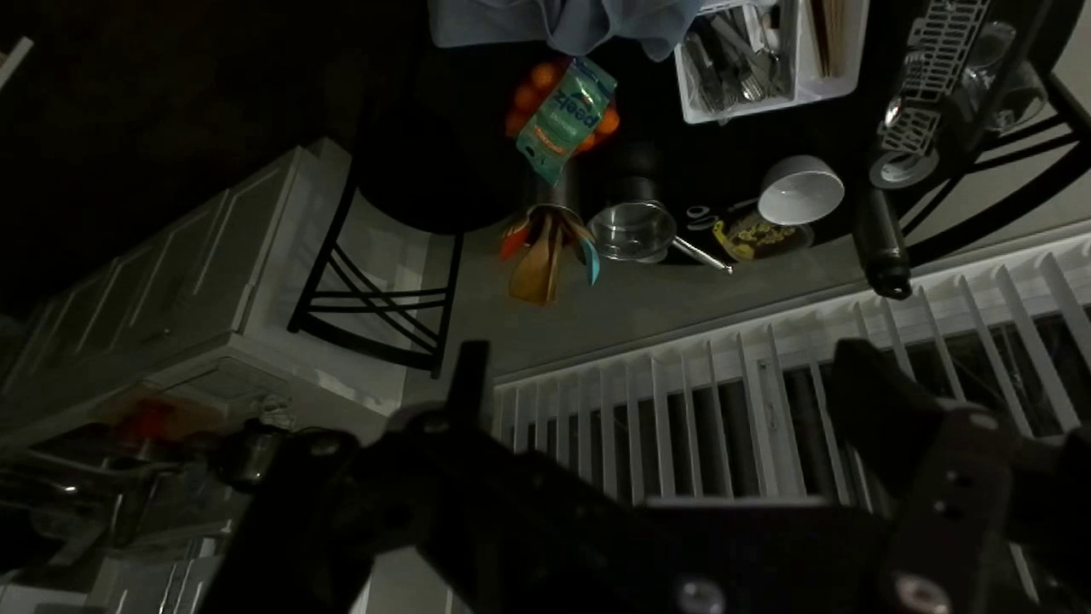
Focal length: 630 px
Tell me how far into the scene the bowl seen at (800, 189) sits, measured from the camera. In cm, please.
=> 130.1
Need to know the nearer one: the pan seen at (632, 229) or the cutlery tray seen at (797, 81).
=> cutlery tray
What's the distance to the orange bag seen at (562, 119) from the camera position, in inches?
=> 46.9
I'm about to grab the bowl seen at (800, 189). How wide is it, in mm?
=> 173
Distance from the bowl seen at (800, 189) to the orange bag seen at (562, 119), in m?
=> 0.521
